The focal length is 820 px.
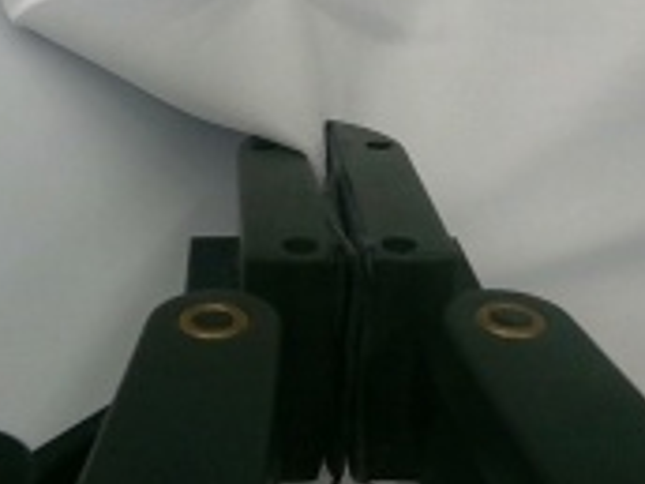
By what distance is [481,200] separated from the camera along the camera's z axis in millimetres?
111

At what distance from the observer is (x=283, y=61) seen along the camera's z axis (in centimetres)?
11.6

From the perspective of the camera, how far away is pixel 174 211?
107 mm

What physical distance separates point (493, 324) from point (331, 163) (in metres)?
0.04

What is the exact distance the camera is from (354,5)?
128mm

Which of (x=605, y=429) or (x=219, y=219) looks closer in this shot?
(x=605, y=429)

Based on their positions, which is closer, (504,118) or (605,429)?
(605,429)

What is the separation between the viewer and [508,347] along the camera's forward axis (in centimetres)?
7.3

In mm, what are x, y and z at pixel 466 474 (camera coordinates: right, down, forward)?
(13, 21, 76)

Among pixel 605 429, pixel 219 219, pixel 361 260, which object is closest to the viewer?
pixel 605 429

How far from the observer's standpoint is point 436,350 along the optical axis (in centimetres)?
7.7

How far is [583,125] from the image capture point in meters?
0.12

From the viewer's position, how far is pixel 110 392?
0.11 metres

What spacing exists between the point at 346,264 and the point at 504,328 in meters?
0.02

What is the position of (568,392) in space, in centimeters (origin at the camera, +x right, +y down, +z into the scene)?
(2.0, 1.2, 6.8)

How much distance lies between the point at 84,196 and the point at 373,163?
0.153 ft

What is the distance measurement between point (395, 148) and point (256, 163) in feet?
0.06

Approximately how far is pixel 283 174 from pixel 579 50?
2.18 inches

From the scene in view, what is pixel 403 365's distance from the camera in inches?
3.30

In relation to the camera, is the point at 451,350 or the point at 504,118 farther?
the point at 504,118

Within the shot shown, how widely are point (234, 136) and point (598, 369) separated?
6.2 cm

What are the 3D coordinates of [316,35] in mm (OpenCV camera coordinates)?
(-1, -31, 122)

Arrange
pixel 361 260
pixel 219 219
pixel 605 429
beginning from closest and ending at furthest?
pixel 605 429 → pixel 361 260 → pixel 219 219
